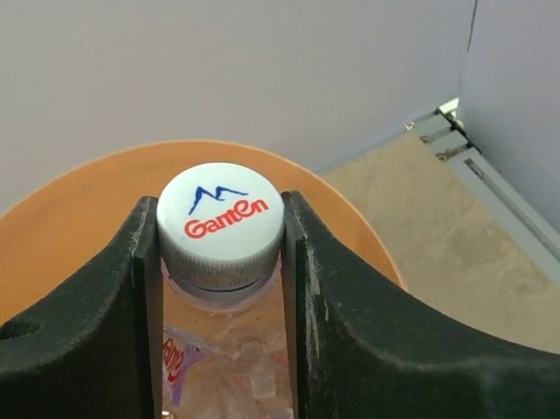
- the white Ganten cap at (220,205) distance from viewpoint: 131 mm
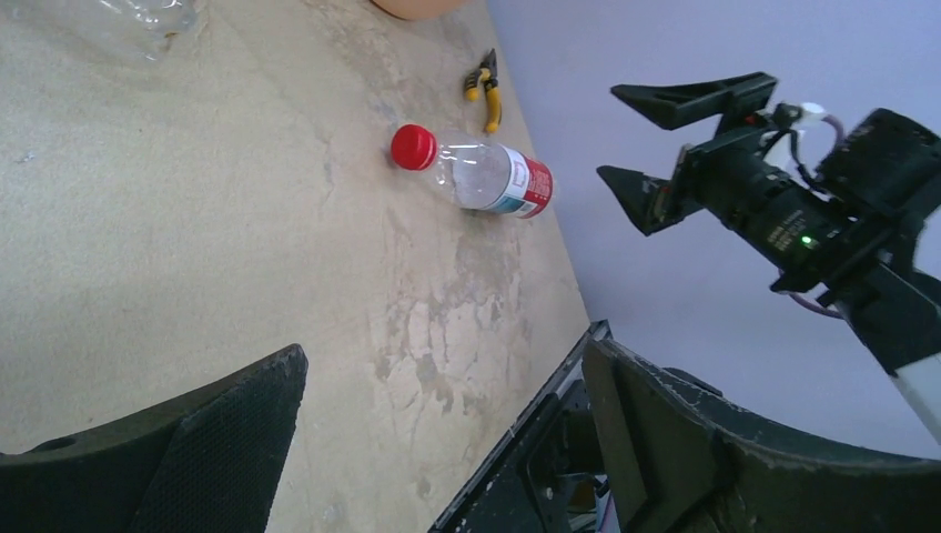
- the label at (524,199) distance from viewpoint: 451 mm
